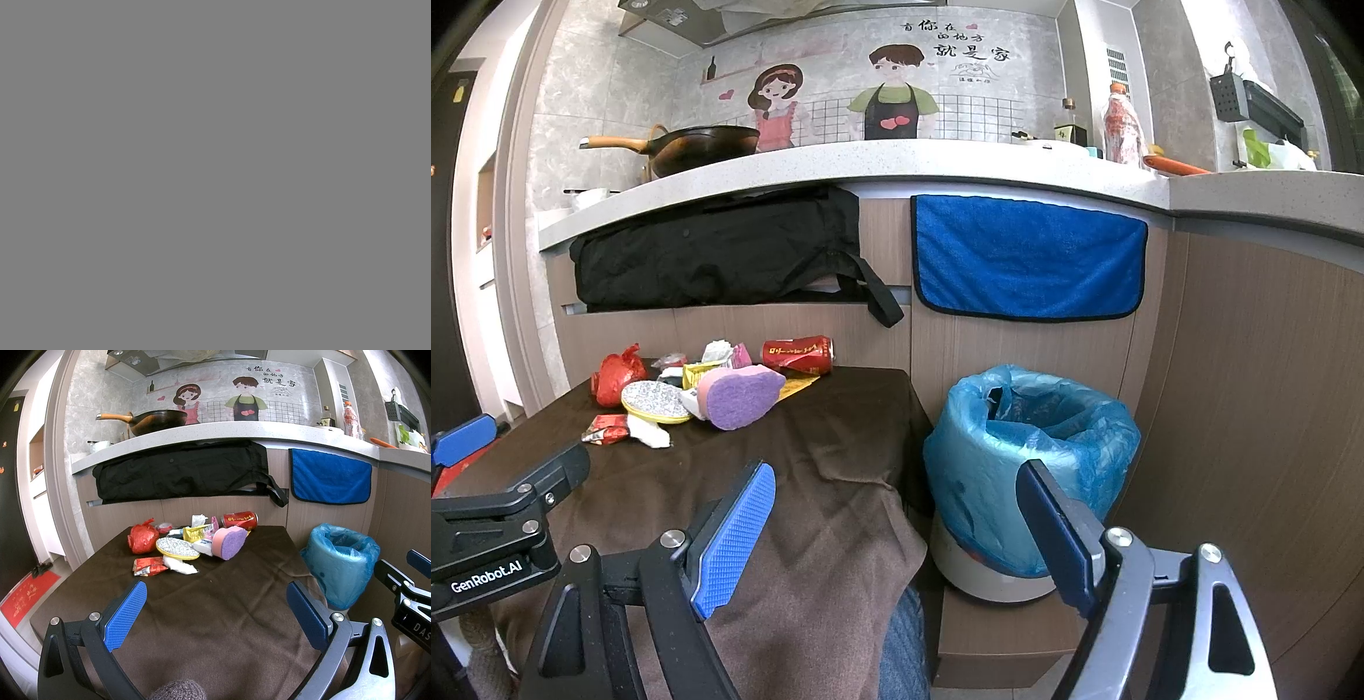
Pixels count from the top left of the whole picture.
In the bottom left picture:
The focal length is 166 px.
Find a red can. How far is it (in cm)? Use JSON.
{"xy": [239, 520], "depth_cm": 47.9}
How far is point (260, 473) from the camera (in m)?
0.461
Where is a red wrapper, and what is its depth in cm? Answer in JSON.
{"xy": [150, 566], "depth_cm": 33.5}
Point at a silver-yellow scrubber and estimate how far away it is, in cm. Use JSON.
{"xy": [177, 548], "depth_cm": 35.4}
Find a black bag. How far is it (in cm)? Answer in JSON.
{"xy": [183, 474], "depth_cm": 49.2}
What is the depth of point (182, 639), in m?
0.190
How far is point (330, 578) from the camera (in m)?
0.352
